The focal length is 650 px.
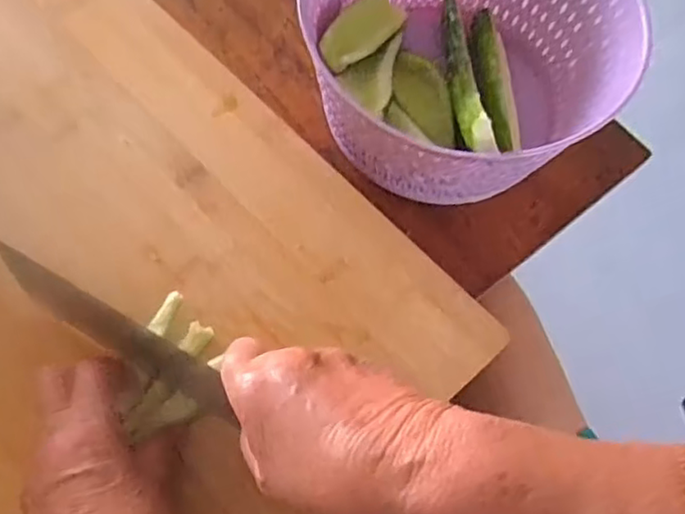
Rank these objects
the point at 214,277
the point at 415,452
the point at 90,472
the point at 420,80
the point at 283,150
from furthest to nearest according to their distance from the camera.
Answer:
the point at 420,80
the point at 283,150
the point at 214,277
the point at 90,472
the point at 415,452

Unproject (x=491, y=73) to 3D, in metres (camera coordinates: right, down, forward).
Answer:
(0.099, -0.122, 0.473)

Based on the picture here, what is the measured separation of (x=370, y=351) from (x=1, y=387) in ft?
0.73

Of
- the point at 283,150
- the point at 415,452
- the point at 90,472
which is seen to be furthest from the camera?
the point at 283,150

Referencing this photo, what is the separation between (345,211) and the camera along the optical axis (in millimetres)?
437

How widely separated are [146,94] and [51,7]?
0.338ft

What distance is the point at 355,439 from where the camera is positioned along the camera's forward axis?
25.0cm

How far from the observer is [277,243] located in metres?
0.42

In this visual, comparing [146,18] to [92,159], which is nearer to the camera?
[92,159]

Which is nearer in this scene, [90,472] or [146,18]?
[90,472]

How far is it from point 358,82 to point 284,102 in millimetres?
61

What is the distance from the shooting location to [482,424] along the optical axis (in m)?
0.26

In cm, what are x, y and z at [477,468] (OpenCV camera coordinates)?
(5.0, 7.9, 23.9)

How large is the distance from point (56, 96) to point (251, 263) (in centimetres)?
18.7

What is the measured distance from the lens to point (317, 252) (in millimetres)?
421

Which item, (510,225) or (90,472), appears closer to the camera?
(90,472)

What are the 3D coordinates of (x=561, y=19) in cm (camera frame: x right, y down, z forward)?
(15.4, -16.6, 50.5)

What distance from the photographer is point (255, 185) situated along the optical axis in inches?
17.27

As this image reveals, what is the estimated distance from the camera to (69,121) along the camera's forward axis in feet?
1.47

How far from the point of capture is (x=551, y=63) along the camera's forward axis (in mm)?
520

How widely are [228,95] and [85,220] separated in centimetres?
13.4

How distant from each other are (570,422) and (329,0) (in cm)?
34.2

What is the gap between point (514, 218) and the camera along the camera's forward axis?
472 mm
